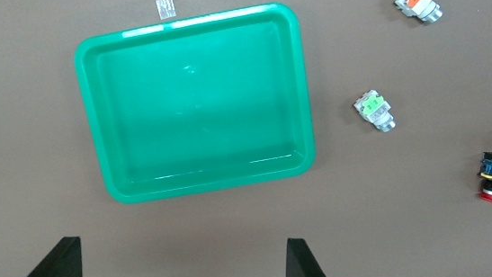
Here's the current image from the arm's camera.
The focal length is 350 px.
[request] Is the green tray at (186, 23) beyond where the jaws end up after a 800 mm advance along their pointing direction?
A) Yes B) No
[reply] B
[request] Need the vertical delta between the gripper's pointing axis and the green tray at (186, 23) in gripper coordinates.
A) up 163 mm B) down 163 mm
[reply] A
